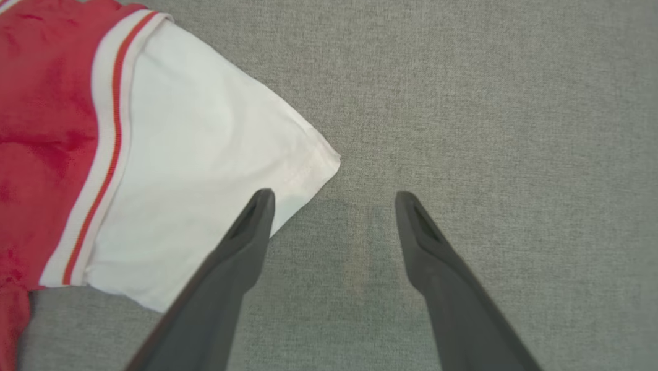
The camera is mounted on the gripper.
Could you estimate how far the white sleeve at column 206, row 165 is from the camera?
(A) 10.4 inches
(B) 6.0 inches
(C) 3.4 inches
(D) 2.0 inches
B
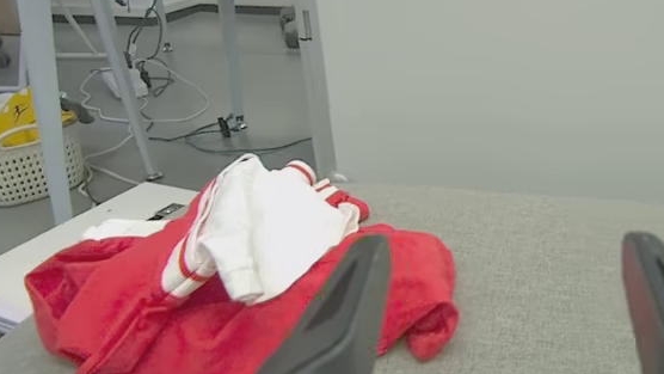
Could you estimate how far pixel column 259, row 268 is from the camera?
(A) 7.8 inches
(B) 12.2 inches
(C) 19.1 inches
B
